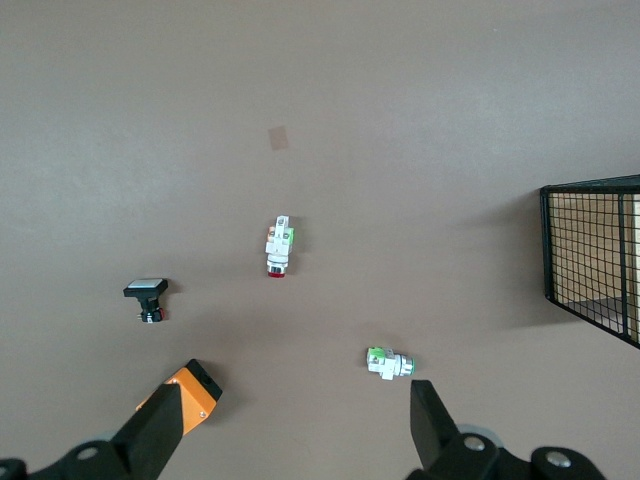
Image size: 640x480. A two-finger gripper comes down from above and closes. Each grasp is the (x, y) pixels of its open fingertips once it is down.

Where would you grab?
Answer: [[133, 274], [166, 325]]

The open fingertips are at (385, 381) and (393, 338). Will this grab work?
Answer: Yes

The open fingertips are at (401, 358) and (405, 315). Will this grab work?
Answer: No

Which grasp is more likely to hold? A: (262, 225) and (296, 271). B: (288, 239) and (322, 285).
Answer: A

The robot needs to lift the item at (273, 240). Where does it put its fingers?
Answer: [[262, 241], [299, 249]]

